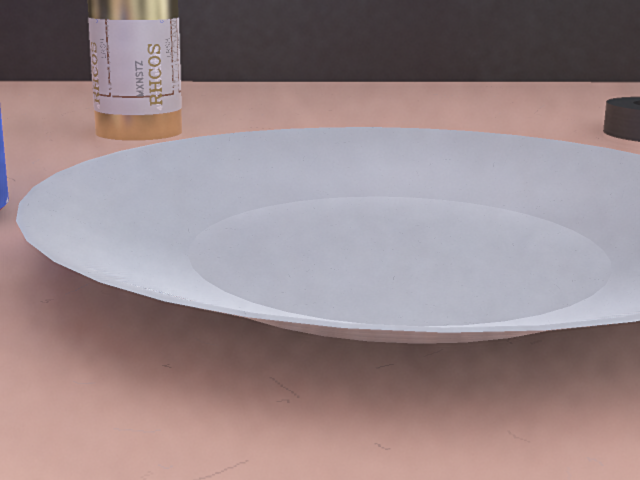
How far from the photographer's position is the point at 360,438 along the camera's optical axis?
0.21m

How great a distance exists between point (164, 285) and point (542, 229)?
15.9cm

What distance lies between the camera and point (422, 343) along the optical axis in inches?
10.25

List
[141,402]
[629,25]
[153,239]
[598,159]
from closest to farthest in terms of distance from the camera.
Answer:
[141,402]
[153,239]
[598,159]
[629,25]

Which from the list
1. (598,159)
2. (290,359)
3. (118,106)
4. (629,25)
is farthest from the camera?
(629,25)

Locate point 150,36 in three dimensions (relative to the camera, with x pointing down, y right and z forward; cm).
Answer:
(-11.6, -9.6, 52.7)

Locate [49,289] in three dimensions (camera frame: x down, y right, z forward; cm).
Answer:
(1.6, -8.7, 29.9)

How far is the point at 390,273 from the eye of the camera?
306mm

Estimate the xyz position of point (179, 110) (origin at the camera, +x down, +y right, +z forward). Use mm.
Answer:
(-78, -85, 558)

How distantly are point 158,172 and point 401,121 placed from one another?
266 mm

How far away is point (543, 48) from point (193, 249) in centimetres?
56.7

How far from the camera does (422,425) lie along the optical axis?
21.5cm

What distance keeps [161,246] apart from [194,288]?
0.05 meters

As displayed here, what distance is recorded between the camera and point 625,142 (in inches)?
21.78

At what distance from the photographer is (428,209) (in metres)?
0.39

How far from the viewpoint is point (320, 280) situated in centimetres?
29.9

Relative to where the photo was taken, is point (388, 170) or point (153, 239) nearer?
point (153, 239)

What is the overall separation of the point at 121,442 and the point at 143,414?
0.01 meters

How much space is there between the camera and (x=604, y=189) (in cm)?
37.9

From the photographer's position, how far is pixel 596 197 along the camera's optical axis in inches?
14.82

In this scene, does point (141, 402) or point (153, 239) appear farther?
point (153, 239)

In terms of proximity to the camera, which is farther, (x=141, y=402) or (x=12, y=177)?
(x=12, y=177)

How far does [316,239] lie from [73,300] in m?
0.09
